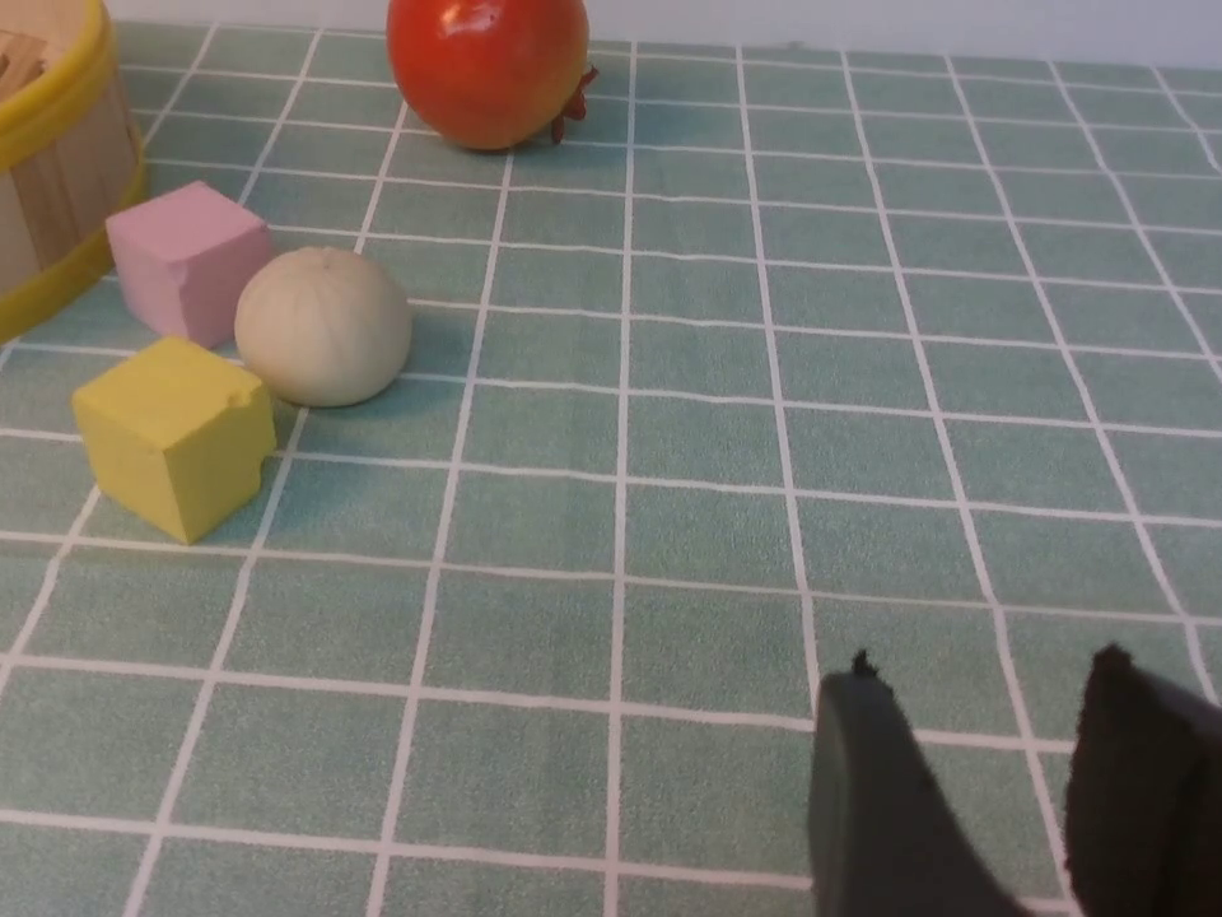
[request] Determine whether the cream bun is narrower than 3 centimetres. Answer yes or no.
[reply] No.
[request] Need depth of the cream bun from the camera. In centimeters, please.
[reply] 33.2
